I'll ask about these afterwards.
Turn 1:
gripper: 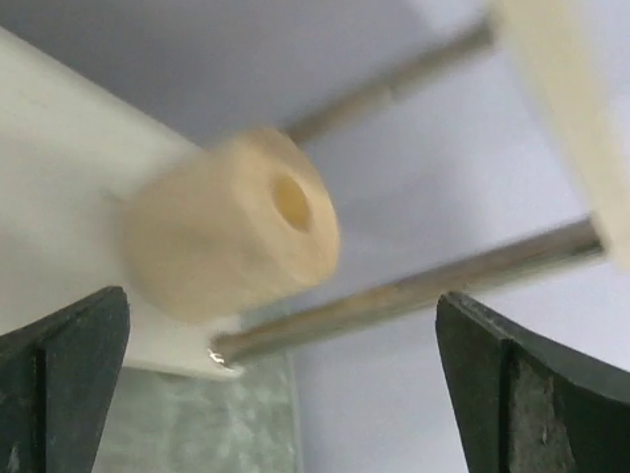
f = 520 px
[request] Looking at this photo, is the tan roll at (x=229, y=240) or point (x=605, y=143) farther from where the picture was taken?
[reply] The tan roll at (x=229, y=240) is further away.
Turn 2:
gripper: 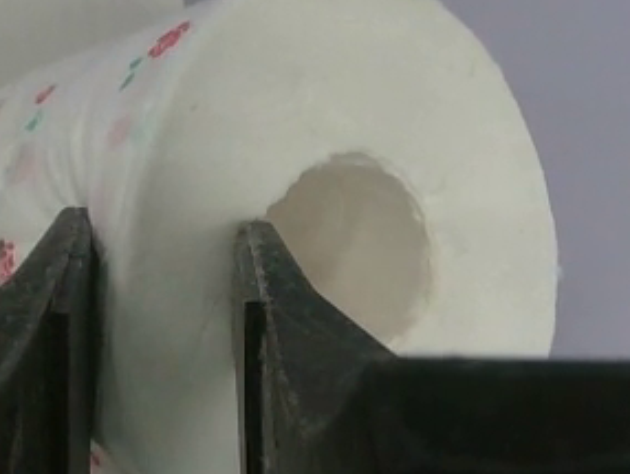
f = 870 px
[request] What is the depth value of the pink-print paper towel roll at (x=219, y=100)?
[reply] Estimated at 13.1 centimetres.
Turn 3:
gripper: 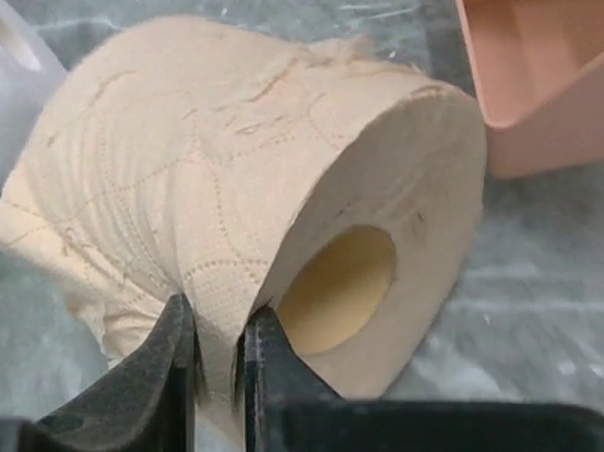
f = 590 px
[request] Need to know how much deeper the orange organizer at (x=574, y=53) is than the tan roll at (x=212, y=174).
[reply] About 10.3 centimetres.
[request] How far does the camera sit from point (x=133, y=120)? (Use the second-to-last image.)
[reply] About 12.7 centimetres from the camera.
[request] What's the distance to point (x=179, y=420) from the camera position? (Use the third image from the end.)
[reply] It's about 42.0 centimetres away.
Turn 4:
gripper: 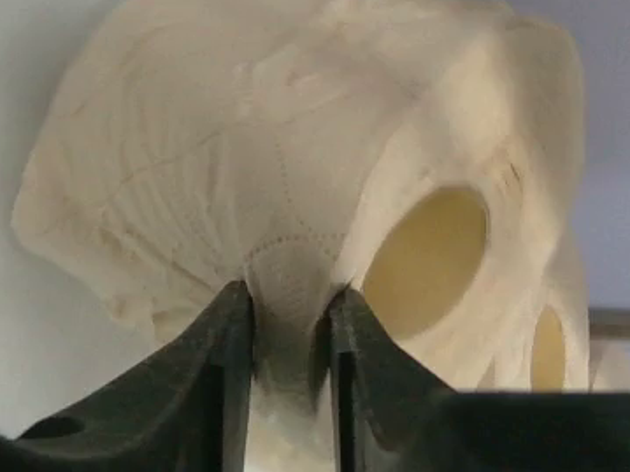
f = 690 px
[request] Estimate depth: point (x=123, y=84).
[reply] Estimated at 16.5 centimetres.
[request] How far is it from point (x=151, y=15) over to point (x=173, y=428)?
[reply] roughly 12.9 centimetres
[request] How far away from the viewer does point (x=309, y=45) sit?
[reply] Estimated at 14.5 centimetres.
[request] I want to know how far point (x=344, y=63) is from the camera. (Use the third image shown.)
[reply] The depth is 15.2 centimetres.
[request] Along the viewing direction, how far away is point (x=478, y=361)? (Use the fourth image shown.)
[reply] It's roughly 19.3 centimetres from the lens.
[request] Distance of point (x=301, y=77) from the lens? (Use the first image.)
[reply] The depth is 47.6 centimetres.
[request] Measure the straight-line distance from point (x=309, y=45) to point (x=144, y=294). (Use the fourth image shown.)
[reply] 6.6 centimetres
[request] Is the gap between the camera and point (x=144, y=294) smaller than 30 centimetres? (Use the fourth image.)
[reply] yes
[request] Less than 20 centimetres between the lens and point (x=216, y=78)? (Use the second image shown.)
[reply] yes
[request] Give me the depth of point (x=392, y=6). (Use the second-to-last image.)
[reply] 27.5 centimetres, roughly.
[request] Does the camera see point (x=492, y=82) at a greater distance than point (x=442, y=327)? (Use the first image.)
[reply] yes
